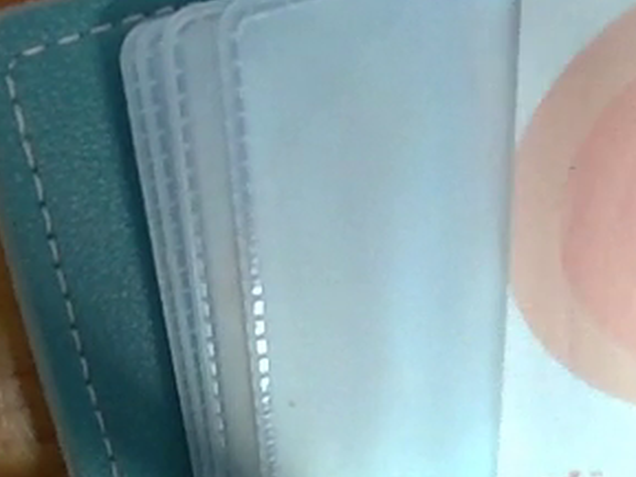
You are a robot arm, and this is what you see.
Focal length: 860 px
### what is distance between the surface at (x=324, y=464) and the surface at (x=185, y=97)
42 mm

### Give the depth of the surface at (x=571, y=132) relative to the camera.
89 mm

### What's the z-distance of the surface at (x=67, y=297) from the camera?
73 mm

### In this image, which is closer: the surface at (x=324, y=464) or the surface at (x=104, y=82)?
the surface at (x=104, y=82)

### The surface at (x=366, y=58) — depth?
77 mm

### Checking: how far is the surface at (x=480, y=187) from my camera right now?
88 mm

